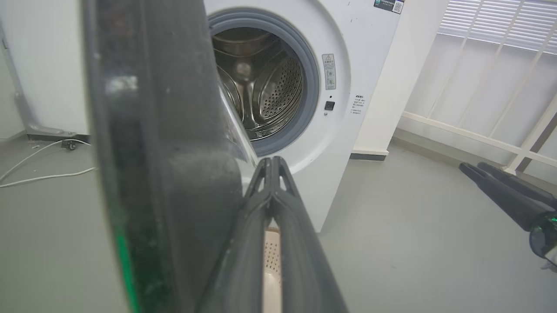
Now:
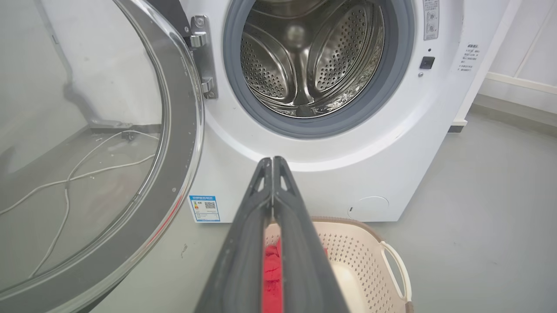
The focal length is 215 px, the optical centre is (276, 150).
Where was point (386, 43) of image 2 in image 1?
[301, 89]
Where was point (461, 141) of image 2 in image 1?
[384, 168]
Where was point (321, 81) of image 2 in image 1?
[265, 110]
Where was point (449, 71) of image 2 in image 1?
[344, 113]
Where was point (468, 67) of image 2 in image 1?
[358, 111]
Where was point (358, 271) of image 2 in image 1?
[281, 274]
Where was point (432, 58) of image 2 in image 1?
[333, 102]
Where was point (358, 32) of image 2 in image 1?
[295, 74]
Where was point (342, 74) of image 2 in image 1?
[282, 106]
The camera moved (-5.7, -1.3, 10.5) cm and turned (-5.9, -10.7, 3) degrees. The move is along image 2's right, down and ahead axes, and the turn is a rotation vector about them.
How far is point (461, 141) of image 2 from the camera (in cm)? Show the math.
Same point in image 1: (384, 168)
Lens distortion: too large to triangulate
Estimated depth ≈ 109.1 cm
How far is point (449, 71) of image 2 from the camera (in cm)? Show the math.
Same point in image 1: (344, 113)
Lens distortion: too large to triangulate
Estimated depth ≈ 38.7 cm
